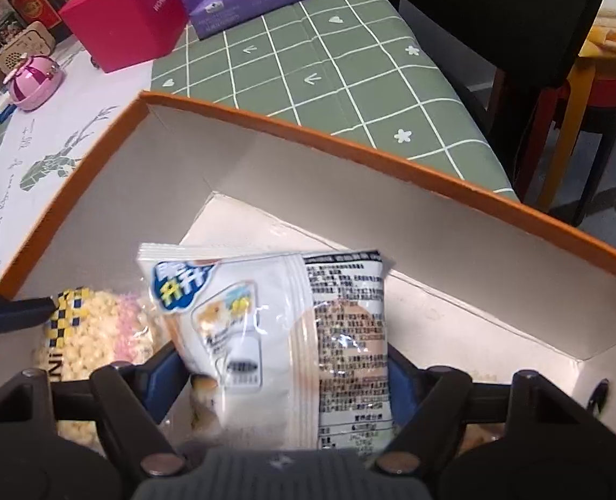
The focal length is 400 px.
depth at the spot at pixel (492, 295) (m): 0.192
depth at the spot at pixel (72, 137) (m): 0.405
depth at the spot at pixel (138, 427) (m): 0.065
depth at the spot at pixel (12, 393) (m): 0.067
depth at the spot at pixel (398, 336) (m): 0.228
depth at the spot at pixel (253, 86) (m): 0.355
